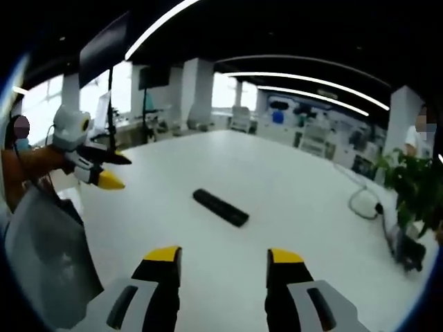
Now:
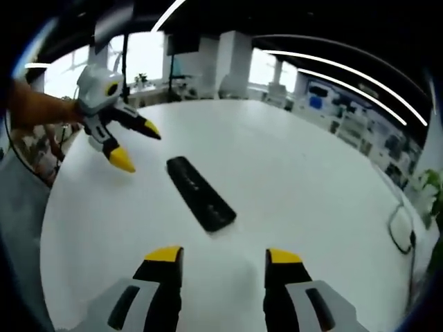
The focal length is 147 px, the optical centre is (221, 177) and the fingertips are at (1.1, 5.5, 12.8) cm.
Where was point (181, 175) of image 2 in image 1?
[203, 199]
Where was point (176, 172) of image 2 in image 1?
[202, 198]
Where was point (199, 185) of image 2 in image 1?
[215, 202]
